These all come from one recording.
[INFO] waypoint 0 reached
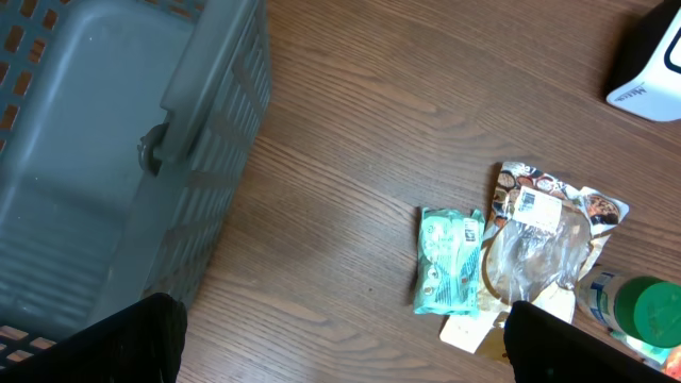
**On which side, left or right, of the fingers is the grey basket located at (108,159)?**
From what I can see, left.

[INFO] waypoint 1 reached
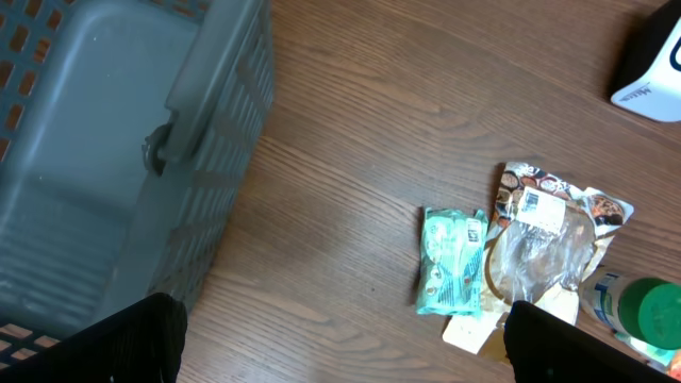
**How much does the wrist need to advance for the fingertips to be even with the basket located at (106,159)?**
281 mm or so.

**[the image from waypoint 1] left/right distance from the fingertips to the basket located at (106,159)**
Looks like 257 mm to the left.

